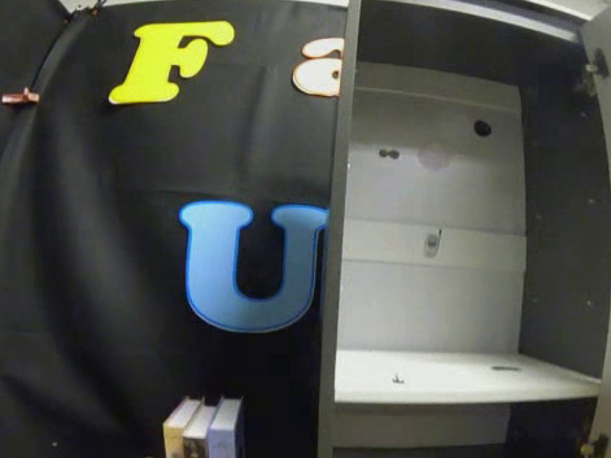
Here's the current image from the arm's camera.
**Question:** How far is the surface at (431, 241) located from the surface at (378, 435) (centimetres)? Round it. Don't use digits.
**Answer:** forty-one centimetres

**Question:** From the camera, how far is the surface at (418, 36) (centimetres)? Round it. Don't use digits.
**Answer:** sixty-two centimetres

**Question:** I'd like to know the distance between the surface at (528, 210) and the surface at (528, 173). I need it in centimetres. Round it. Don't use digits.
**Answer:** nine centimetres

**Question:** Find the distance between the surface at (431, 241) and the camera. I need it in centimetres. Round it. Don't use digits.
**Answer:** seventy-one centimetres

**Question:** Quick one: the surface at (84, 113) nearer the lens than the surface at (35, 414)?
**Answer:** no

